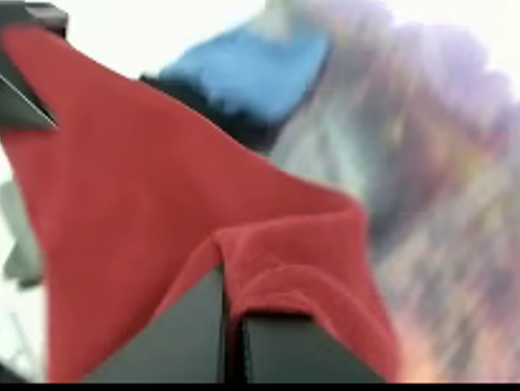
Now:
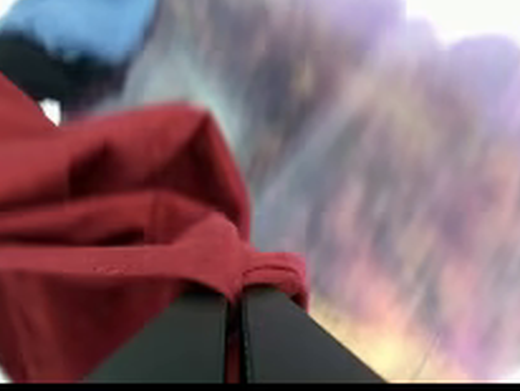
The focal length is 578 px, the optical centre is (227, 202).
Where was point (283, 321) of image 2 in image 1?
on the gripper
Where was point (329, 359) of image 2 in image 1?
on the gripper
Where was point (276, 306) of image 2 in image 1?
on the gripper
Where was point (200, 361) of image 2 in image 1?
on the gripper
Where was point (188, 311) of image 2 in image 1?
on the gripper
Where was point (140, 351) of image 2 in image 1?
on the gripper
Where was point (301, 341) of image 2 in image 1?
on the gripper
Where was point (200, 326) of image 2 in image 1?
on the gripper
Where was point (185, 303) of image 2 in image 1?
on the gripper
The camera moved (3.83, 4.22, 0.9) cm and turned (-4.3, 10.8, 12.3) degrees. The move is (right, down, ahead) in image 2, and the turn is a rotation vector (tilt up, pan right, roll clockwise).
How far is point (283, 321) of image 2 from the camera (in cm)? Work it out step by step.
In image 1: it moves with the camera, so can't triangulate
Depth ~ 14.9 cm
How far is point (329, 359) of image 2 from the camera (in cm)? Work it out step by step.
In image 1: it moves with the camera, so can't triangulate
Depth ~ 13.0 cm
